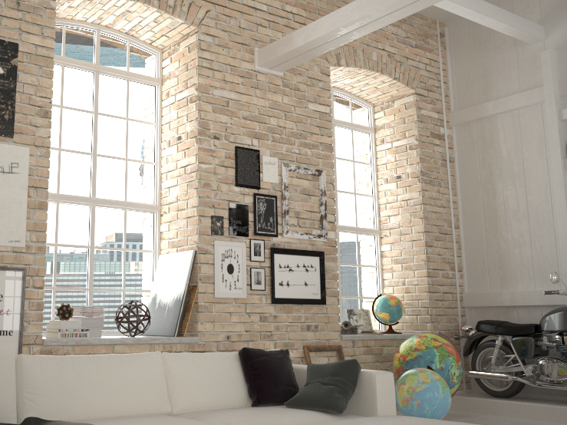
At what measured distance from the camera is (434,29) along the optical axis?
8984 millimetres

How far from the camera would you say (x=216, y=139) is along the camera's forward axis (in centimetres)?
640

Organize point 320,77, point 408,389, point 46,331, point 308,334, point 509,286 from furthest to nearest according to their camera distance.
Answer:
point 509,286 > point 320,77 > point 308,334 > point 408,389 > point 46,331

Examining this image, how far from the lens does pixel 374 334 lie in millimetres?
7404

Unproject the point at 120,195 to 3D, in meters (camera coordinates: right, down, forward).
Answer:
(-1.56, -0.16, 6.40)

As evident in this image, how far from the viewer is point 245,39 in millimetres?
6796

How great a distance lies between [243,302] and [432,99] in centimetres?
393

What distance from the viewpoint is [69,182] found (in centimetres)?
607

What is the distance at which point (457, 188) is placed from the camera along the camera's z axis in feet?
28.8

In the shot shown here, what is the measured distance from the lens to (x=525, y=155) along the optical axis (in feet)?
26.9

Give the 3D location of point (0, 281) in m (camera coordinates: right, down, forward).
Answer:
(-2.08, 0.52, 4.85)

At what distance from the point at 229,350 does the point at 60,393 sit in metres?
2.60

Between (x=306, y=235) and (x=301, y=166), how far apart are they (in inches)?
28.0

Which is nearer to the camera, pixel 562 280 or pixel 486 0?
pixel 562 280

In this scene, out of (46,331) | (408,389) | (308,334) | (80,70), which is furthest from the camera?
(308,334)

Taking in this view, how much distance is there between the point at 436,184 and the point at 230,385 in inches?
191

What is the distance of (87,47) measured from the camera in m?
6.36

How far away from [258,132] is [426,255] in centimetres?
270

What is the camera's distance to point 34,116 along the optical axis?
5207 millimetres

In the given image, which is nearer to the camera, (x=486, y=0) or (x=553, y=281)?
(x=553, y=281)

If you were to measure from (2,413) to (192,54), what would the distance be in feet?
13.0

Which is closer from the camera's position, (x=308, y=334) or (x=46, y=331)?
(x=46, y=331)

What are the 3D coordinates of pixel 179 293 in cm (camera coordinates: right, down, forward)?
(-91, 71, 598)
